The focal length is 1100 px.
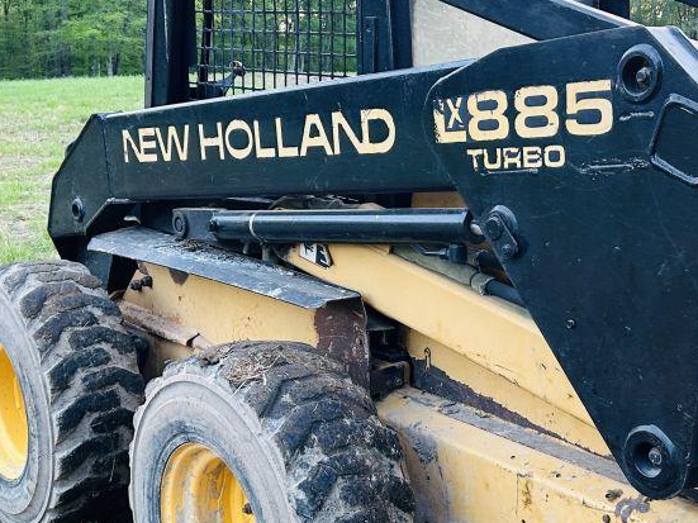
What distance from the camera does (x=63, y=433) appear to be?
344 centimetres

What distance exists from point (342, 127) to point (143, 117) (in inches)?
39.0

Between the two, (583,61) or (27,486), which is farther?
(27,486)

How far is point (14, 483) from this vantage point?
12.4 ft

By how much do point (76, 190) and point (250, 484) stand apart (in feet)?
5.69

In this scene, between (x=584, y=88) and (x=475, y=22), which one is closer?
(x=584, y=88)

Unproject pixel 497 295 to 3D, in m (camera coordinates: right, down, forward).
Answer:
(0.35, 0.08, 2.57)

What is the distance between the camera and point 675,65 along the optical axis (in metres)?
1.87

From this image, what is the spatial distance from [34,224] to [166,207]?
5921mm

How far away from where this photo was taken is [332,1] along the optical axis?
3.03 metres

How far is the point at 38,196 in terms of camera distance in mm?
10553

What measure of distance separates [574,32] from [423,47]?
0.82 m

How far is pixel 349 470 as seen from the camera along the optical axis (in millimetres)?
2468

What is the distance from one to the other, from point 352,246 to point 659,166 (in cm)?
117

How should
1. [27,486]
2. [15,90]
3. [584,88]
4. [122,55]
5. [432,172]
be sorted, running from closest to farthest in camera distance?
[584,88], [432,172], [27,486], [15,90], [122,55]

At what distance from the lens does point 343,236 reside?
9.27 feet

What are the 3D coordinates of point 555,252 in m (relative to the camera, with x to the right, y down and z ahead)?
(0.41, -0.02, 2.14)

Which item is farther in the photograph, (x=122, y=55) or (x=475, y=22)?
(x=122, y=55)

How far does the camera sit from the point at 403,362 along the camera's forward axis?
2.92 meters

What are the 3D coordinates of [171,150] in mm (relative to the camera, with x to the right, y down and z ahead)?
(-520, -330, 3363)

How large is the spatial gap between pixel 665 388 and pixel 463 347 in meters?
0.72

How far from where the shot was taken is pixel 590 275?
2.08 m

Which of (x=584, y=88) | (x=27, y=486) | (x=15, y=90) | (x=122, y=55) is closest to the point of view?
(x=584, y=88)
